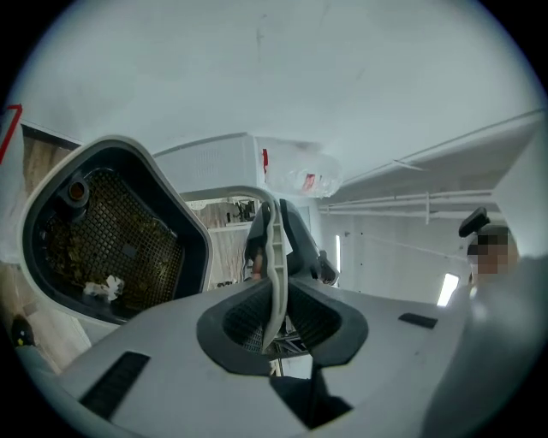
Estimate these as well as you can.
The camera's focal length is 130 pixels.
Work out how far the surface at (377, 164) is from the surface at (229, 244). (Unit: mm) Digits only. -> 2595
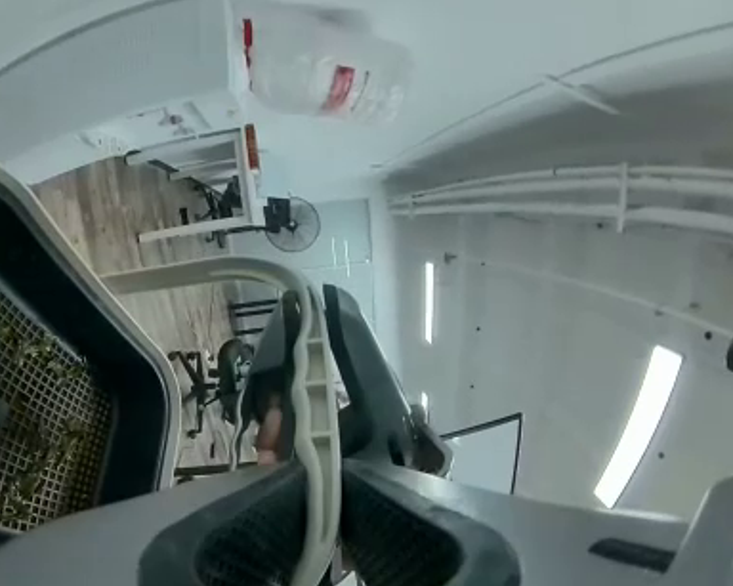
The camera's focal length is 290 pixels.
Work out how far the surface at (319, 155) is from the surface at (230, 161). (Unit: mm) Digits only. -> 787
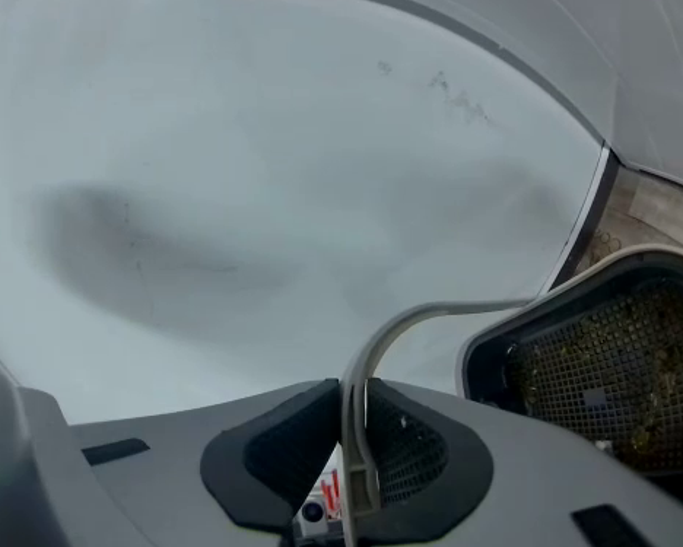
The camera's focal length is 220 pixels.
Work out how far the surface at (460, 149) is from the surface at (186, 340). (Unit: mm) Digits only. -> 511
